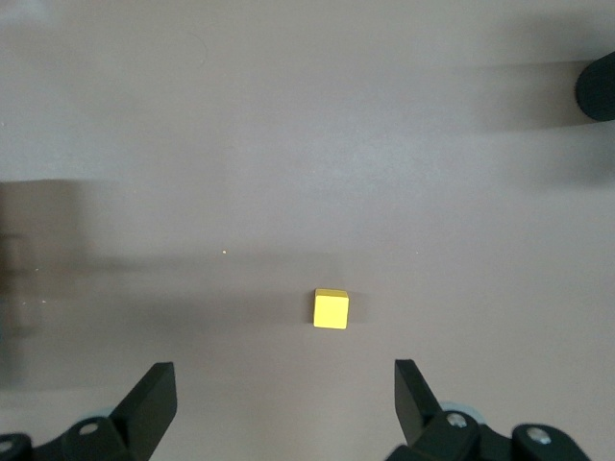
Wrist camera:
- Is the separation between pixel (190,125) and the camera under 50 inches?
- Yes
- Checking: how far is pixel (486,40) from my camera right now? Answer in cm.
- The z-distance from the camera to pixel (486,40) is 55.7 centimeters.
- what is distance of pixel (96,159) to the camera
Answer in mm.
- From the viewpoint of this photo, pixel (96,159) is 588 millimeters away.
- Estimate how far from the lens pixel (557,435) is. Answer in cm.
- Looking through the camera, pixel (557,435) is about 9.4 centimeters away.
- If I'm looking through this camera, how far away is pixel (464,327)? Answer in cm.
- Pixel (464,327) appears at a camera distance of 60.4 centimeters.
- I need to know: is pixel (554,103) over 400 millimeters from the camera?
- Yes
